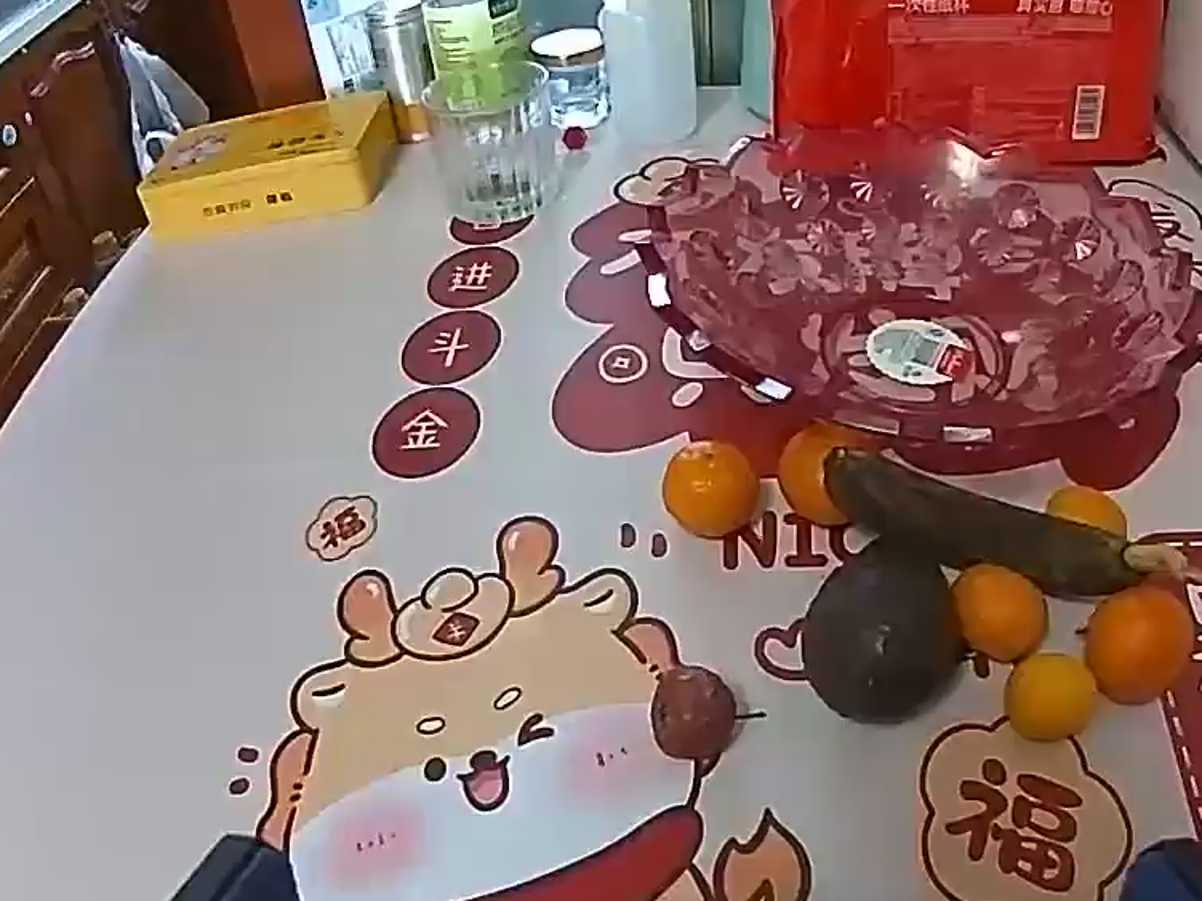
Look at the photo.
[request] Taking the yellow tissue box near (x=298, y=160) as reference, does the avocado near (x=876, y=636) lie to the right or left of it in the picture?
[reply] right
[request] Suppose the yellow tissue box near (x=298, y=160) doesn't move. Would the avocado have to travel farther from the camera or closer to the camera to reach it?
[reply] farther
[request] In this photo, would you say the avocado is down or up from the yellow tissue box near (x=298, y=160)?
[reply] down
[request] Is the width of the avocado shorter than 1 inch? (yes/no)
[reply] no
